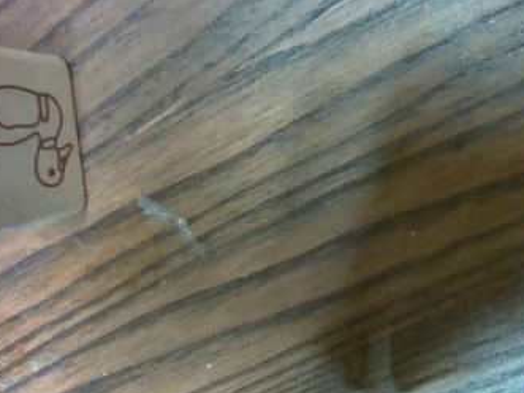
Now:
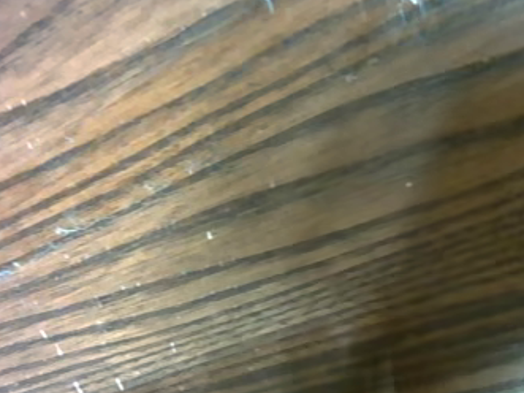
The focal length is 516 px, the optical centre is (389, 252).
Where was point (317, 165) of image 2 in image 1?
[137, 356]
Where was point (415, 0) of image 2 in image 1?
[188, 237]
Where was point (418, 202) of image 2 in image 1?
[220, 377]
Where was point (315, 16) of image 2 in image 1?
[116, 250]
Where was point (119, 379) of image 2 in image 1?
out of view
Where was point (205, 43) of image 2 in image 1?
[33, 273]
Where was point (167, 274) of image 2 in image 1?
out of view
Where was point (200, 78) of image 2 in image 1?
[33, 298]
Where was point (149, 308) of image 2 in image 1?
out of view
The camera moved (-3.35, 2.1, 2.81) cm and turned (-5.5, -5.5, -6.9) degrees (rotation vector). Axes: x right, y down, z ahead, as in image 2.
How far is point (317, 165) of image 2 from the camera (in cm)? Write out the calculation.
Match in image 1: (137, 356)
Lens distortion: small
With the camera's turn undone = (137, 356) rotated by (5.5, 5.5, 6.9) degrees = (191, 276)
Shift in x = 191 − 317 = -126 px
Pixels from centre = 191 − 389 = -198 px
Depth = (focal length × move right − pixels from centre × move ahead) / shift = (516 × (-3.35) − (-198) × 2.81) / (-126) = (-1728.6 − (-556.38)) / (-126) = -1172.22 / (-126) = 9.3 cm
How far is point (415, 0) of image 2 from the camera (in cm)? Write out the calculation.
Match in image 1: (188, 237)
Lens distortion: small
With the camera's turn undone = (188, 237) rotated by (5.5, 5.5, 6.9) degrees = (248, 168)
Shift in y = 168 − 0 = 168 px
Pixels from centre = 168 − 252 = -84 px
Depth = (focal length × move down − pixels from centre × move ahead) / shift = (516 × 2.1 − (-84) × 2.81) / 168 = (1083.6 − (-236.04)) / 168 = 1319.64 / 168 = 7.9 cm
